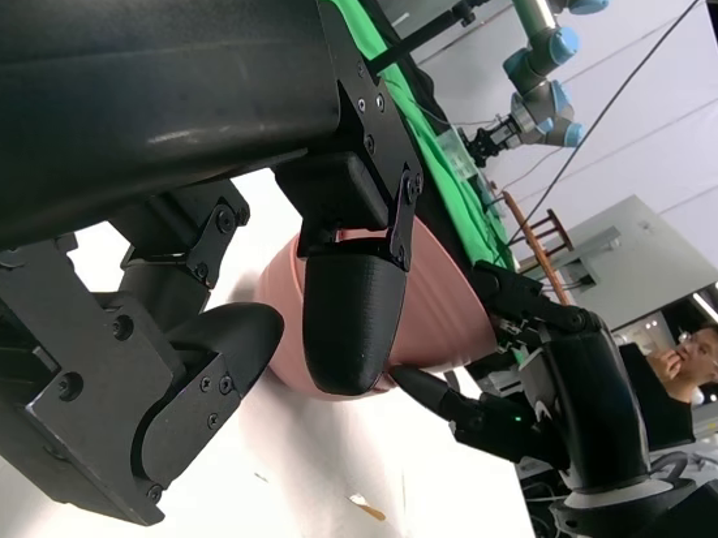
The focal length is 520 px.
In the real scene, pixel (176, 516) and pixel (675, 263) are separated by 1.7 m, point to point.
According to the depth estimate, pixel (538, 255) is 1.3 m from the camera.
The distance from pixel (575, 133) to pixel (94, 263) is 1.6 m.
